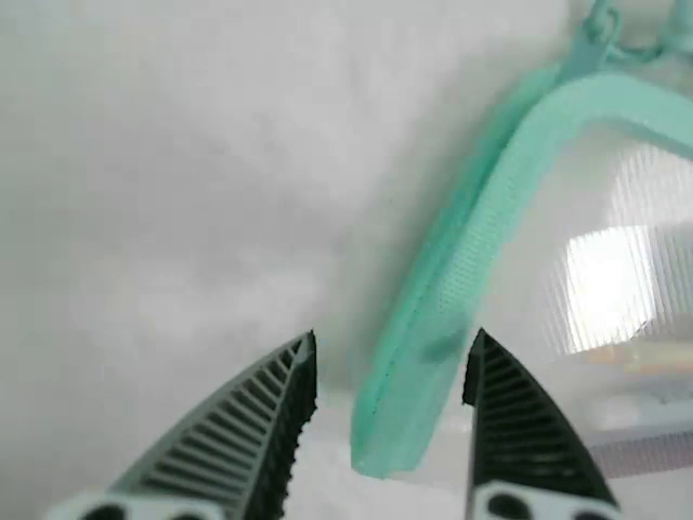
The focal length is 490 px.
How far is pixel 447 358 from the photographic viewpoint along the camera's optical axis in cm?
15.1

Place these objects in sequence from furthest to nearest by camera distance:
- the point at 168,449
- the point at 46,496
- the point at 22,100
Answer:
the point at 46,496 > the point at 22,100 > the point at 168,449

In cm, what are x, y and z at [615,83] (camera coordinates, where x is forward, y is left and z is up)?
(13.4, -7.4, 4.9)

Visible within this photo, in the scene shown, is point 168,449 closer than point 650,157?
Yes

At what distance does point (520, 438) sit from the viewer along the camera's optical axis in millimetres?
91

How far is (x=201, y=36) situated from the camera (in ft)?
0.442

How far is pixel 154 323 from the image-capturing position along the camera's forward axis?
168mm

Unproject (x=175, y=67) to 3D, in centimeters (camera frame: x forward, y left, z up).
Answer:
(13.8, 4.8, 5.4)

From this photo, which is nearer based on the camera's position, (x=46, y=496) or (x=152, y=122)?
(x=152, y=122)

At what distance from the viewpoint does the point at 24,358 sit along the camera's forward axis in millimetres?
172

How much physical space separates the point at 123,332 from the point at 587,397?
0.561ft

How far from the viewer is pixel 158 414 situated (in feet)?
0.600

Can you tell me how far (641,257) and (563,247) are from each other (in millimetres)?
27

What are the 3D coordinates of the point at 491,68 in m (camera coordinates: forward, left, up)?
(0.142, -0.042, 0.056)

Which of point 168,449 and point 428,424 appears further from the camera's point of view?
point 428,424

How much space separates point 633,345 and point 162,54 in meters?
0.183

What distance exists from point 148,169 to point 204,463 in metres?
0.098

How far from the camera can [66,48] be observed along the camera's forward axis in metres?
0.135

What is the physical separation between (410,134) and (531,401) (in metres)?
0.085

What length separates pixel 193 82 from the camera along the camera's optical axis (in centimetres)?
14.0

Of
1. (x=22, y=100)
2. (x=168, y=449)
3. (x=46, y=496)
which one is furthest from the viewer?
(x=46, y=496)

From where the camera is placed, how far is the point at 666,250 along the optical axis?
6.44 inches

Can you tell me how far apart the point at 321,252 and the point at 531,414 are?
0.283 ft
